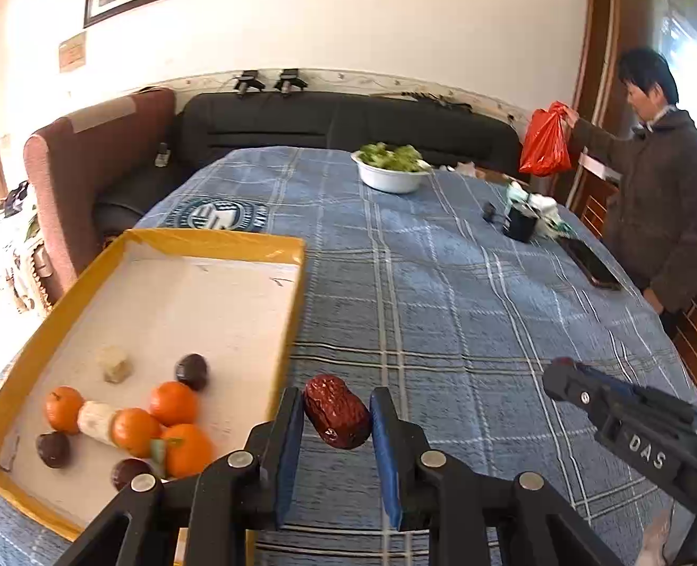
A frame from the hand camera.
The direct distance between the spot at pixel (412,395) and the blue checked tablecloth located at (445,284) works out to 15.8 centimeters.
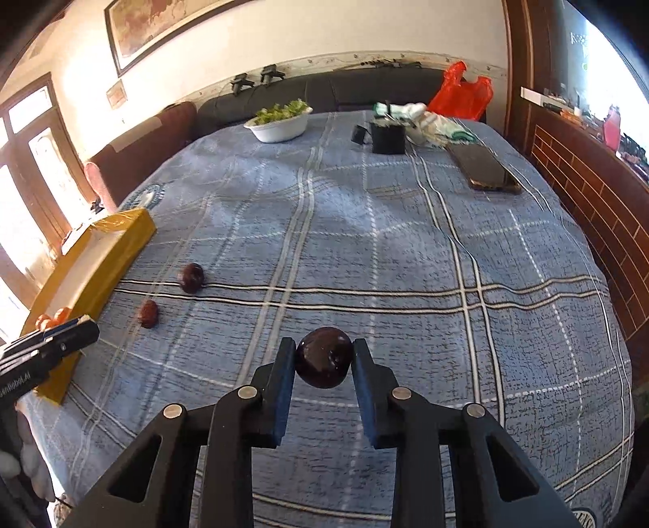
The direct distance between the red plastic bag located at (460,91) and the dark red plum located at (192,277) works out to 117.2 centimeters.
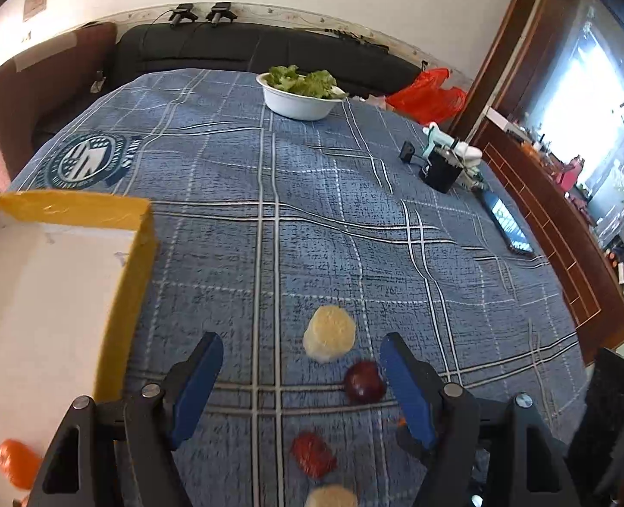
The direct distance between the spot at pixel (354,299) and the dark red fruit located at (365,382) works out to 7.4 centimeters.
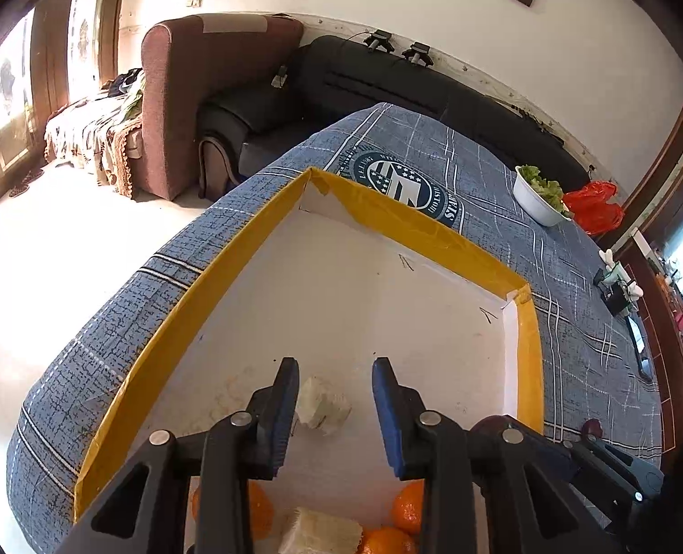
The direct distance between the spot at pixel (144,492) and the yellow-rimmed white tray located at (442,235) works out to 24.9 centimeters.
